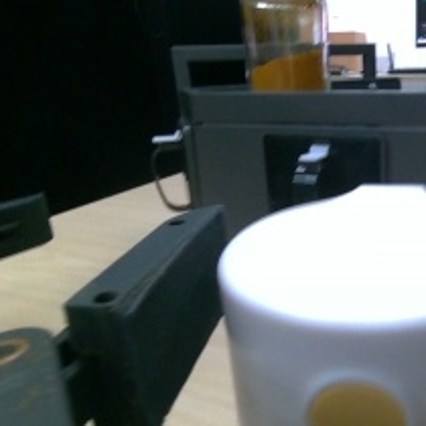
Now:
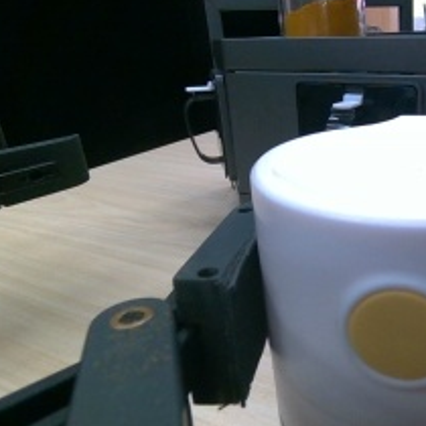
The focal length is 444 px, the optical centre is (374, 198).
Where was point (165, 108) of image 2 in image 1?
[131, 153]
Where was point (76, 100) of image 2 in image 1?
[34, 143]
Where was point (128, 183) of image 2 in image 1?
[92, 232]
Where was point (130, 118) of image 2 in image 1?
[93, 161]
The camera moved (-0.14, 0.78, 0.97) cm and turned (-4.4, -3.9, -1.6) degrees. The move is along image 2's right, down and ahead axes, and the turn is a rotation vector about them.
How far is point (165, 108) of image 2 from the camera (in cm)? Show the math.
Same point in image 1: (131, 153)
Lens distortion: small
Corrected for the turn = (131, 153) rotated by (4.4, 3.9, 1.6) degrees = (168, 114)
Disparity in y = 114 - 108 = 6 px, too small to triangulate
Depth by eye: about 158.7 cm
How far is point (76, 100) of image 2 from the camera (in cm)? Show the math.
Same point in image 1: (34, 143)
Lens distortion: small
Corrected for the turn = (34, 143) rotated by (4.4, 3.9, 1.6) degrees = (78, 103)
Disparity in y = 103 - 100 = 3 px, too small to triangulate
Depth by eye: about 131.3 cm
